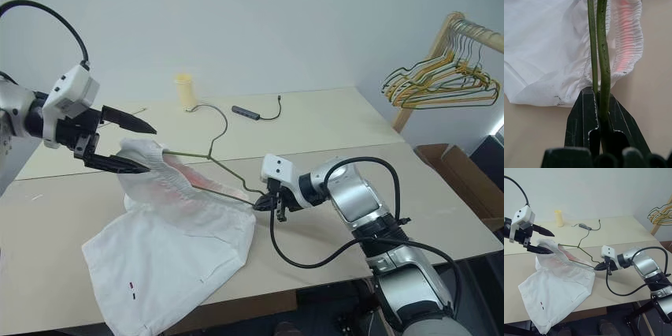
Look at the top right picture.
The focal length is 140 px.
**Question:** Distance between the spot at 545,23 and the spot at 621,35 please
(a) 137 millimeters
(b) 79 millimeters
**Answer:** a

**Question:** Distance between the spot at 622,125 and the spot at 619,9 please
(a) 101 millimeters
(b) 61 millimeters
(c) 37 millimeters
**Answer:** a

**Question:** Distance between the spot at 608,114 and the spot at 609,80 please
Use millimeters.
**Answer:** 16 millimeters

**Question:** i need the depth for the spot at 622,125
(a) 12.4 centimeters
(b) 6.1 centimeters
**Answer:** b

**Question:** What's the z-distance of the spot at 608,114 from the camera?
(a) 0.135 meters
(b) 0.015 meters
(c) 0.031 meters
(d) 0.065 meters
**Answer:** d

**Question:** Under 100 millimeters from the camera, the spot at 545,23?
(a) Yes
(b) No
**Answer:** b

